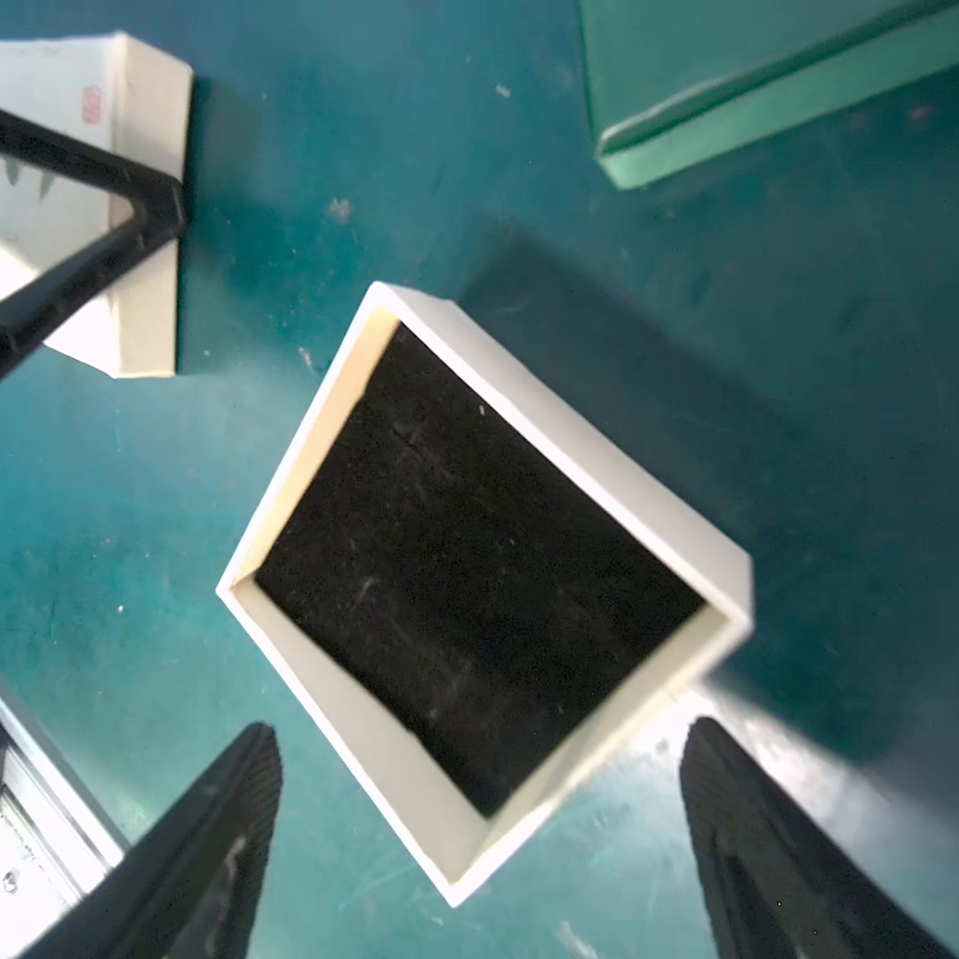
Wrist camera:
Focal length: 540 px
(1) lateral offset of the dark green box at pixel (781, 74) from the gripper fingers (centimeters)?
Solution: 4.1 centimeters to the right
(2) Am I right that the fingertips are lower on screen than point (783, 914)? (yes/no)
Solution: No
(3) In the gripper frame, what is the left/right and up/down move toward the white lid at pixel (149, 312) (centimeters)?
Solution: 10.1 centimeters to the left; 5.2 centimeters up
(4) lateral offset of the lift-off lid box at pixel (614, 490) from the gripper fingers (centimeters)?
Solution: 2.6 centimeters to the right
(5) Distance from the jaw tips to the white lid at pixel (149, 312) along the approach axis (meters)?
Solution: Roughly 0.108 meters
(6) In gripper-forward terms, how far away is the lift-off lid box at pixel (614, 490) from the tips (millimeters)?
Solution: Roughly 22 millimeters
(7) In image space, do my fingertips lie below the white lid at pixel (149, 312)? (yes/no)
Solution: Yes
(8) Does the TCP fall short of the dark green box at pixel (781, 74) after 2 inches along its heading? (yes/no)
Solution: No
